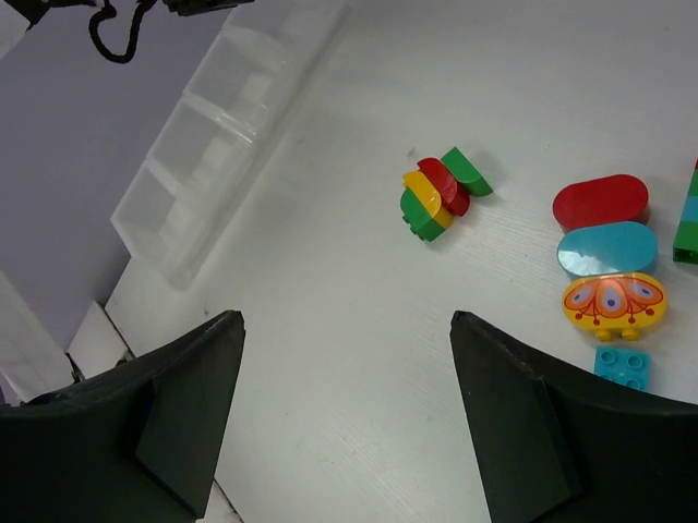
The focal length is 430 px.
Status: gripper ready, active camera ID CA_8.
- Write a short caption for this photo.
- A gripper's dark fingers hover over a white surface with colorful toy bricks.
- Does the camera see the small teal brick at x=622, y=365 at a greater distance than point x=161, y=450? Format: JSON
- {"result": true}
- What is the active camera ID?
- It's CA_8.
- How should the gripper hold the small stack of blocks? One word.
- Gently
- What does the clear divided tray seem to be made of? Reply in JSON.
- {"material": "plastic"}
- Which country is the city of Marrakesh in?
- Marrakesh is in Morocco.
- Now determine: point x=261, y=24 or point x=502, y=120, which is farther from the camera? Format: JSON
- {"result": "point x=261, y=24"}
